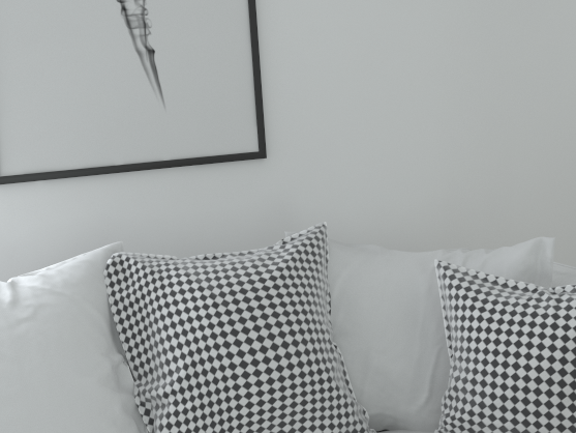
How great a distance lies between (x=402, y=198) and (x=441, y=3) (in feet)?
1.85

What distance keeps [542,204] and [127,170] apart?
1263 millimetres

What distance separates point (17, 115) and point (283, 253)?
76 centimetres

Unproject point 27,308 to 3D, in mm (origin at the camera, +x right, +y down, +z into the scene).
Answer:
(-536, 189, 1873)

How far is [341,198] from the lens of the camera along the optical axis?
258cm

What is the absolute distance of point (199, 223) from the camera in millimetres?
2437

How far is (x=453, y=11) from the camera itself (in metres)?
2.63

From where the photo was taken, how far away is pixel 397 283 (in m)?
2.12

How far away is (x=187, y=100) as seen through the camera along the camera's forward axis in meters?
2.38

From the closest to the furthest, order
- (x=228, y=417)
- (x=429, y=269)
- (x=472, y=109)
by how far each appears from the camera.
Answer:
(x=228, y=417) → (x=429, y=269) → (x=472, y=109)

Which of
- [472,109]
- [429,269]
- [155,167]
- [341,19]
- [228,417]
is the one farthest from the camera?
[472,109]

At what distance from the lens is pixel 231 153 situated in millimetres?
2437

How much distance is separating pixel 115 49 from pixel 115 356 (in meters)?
0.81

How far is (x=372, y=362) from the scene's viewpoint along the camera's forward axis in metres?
2.08

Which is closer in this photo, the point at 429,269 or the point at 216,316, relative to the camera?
the point at 216,316

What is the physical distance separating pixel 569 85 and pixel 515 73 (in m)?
0.19

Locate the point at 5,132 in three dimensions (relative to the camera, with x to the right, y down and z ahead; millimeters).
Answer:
(-700, -208, 2223)

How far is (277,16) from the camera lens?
2449 mm

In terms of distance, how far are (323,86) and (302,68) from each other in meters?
0.08

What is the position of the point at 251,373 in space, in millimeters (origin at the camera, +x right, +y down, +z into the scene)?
(-75, 316, 1886)

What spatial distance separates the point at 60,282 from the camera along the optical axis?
6.36ft

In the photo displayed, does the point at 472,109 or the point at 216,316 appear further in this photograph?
the point at 472,109

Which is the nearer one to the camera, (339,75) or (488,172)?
(339,75)
